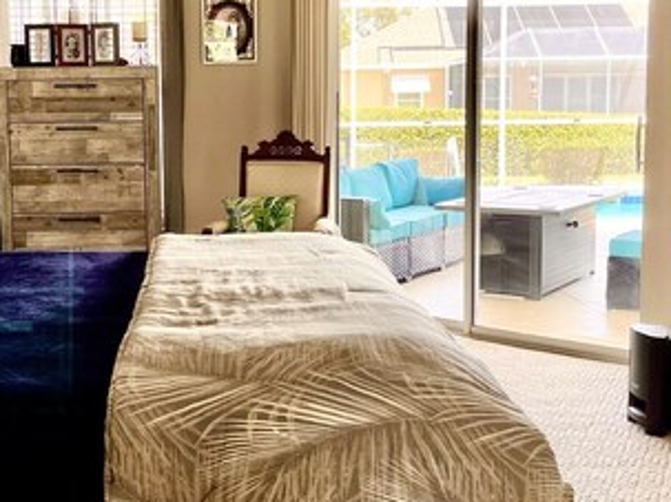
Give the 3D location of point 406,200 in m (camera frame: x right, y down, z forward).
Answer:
(0.41, -0.31, 5.64)

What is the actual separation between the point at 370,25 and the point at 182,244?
2646 millimetres

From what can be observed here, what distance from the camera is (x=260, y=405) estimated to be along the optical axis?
191 cm

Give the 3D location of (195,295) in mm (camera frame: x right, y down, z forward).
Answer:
(-395, 124, 2602)

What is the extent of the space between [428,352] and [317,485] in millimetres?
415

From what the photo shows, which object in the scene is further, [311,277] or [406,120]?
[406,120]

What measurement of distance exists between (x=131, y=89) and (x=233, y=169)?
969 millimetres

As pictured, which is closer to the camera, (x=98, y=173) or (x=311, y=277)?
(x=311, y=277)

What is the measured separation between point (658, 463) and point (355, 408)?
2.11 m

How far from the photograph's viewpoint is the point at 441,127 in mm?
5413

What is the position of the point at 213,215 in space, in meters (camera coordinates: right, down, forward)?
(-0.79, -0.23, 5.98)

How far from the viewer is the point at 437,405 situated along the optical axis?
6.37 ft

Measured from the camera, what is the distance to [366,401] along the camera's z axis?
1935mm

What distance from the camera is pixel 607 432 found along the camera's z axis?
3936 mm

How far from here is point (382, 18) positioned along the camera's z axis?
5533mm

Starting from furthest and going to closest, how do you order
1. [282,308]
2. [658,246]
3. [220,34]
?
[220,34]
[658,246]
[282,308]

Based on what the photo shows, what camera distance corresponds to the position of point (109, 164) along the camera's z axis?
517cm

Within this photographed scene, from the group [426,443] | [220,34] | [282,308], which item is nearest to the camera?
[426,443]

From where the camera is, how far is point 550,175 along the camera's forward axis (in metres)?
5.23

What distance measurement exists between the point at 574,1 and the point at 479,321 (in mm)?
1811

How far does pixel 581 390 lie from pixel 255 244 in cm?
185

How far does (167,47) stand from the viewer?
5.61 metres

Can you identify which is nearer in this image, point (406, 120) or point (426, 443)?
point (426, 443)
